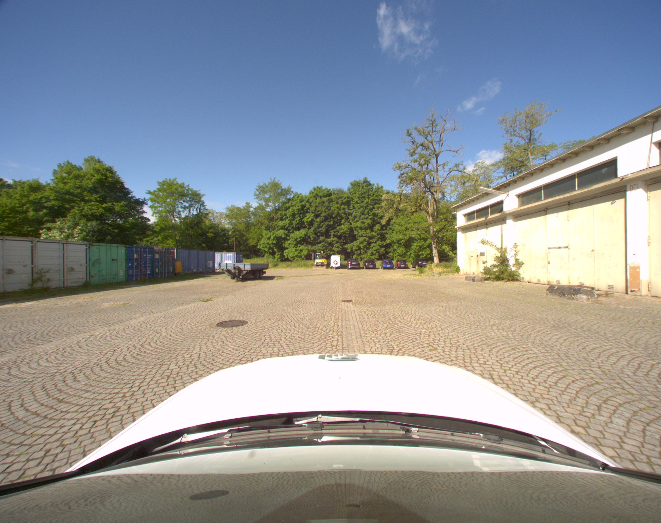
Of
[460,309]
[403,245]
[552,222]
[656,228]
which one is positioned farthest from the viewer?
[403,245]

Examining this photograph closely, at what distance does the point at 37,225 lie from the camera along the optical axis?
99.2ft

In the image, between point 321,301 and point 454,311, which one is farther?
point 321,301

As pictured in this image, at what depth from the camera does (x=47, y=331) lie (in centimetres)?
586

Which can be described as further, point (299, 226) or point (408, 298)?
point (299, 226)

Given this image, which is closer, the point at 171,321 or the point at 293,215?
the point at 171,321

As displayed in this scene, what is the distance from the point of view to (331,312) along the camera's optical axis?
25.1 ft

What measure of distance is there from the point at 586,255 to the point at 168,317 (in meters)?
15.3

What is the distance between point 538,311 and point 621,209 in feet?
19.8

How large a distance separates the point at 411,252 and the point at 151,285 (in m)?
39.3

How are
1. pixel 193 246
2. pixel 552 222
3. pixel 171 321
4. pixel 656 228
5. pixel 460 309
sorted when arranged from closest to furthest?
pixel 171 321 < pixel 460 309 < pixel 656 228 < pixel 552 222 < pixel 193 246

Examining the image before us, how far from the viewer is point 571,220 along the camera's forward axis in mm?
10543

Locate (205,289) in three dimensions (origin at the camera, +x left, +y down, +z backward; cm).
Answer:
(747, 168, -1421)

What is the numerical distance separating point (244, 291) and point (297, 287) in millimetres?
3003

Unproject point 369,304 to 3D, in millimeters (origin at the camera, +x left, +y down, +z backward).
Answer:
(-1246, 1583, -8999)

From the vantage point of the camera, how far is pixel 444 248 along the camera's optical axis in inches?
2088

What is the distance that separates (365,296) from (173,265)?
18.6 m

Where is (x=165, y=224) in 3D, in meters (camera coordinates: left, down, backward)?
(31.52, -6.50, -45.92)

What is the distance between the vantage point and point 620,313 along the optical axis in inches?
236

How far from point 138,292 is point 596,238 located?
813 inches

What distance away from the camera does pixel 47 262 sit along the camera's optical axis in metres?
12.2

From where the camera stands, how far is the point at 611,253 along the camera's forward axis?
29.5 feet

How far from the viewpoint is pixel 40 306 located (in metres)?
8.90
